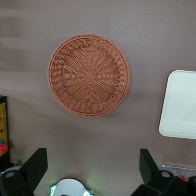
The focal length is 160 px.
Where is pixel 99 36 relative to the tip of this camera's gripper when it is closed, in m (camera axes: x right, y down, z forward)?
(0.008, -0.257, 0.356)

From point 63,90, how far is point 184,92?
0.462m

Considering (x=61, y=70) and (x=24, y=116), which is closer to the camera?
(x=61, y=70)

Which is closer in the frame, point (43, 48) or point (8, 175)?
point (8, 175)

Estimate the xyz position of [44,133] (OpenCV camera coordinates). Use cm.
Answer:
(-23.3, 15.5, 70.5)

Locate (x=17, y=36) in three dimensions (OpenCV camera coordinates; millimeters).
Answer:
(-301, -233, 612)

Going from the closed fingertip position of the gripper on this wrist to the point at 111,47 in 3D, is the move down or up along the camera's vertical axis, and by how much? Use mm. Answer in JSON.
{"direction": "up", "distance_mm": 221}

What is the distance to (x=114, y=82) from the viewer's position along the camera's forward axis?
0.593m

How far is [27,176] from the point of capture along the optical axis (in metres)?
0.115

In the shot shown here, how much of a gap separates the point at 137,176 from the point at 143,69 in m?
0.480

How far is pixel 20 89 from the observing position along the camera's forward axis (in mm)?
667

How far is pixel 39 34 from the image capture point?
1.971 feet

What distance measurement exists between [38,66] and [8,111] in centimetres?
24.8

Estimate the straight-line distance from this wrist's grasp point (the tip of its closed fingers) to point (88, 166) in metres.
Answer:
0.613

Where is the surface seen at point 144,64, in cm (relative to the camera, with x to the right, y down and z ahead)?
(17.0, -12.3, 57.7)

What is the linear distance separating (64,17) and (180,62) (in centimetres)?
44.9

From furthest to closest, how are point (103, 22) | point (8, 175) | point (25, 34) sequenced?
1. point (25, 34)
2. point (103, 22)
3. point (8, 175)

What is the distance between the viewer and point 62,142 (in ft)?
2.312

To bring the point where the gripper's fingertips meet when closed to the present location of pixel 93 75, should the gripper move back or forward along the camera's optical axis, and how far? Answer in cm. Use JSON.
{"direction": "forward", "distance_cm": 43.3}

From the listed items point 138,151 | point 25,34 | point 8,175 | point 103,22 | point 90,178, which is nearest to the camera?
point 8,175

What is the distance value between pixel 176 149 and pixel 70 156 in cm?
46.2

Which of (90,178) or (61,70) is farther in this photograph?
(90,178)

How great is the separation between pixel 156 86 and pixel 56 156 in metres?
0.532

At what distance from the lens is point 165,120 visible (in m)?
0.616

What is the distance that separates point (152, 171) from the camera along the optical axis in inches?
4.32

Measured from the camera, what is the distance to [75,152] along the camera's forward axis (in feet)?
2.329

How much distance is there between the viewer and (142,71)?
0.583 m
